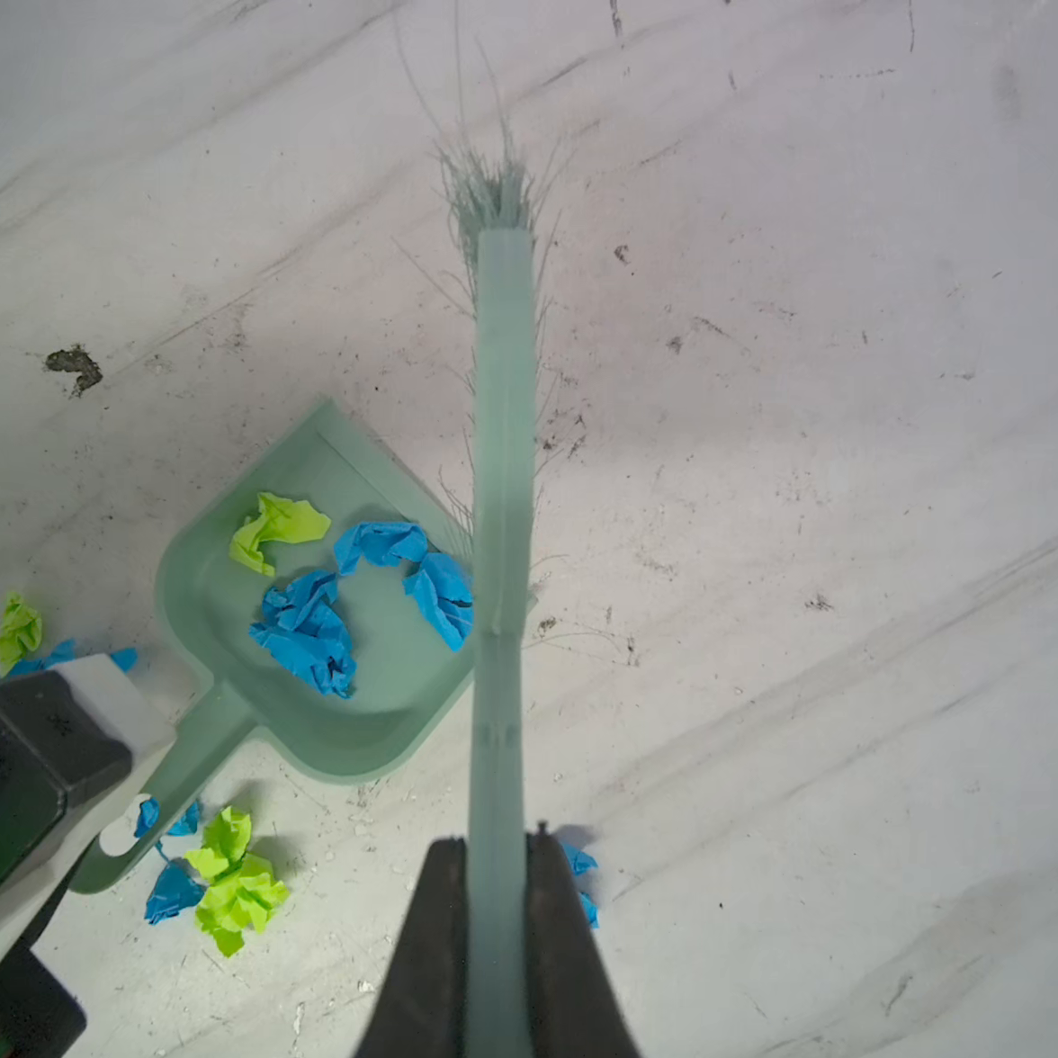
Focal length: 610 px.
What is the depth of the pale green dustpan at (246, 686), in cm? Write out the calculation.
Actual size ≈ 12.0 cm
Opposite edges: (156, 588), (333, 780)
Size in pixels = √((333 − 156)² + (780 − 588)²) = 261 px
Distance = focal length × actual size ÷ size in pixels = 610 × 12.0 ÷ 261 = 28.0 cm
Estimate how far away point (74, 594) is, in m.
0.310
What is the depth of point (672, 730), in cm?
29.8
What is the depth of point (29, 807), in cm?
11.4
